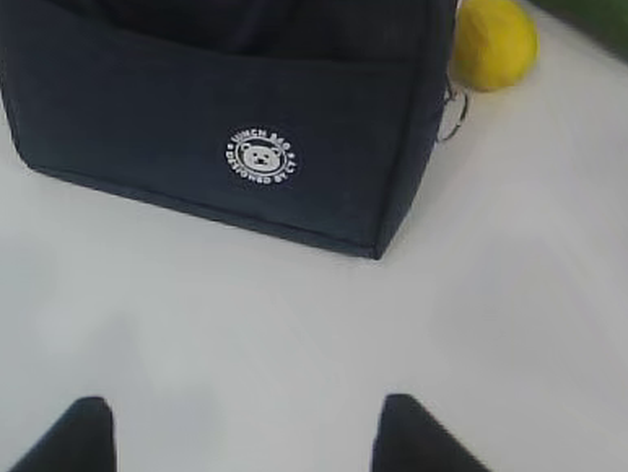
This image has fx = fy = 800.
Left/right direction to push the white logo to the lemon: right.
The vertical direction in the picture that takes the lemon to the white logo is down.
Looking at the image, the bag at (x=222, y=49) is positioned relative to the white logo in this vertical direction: up.
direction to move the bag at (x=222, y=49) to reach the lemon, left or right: right
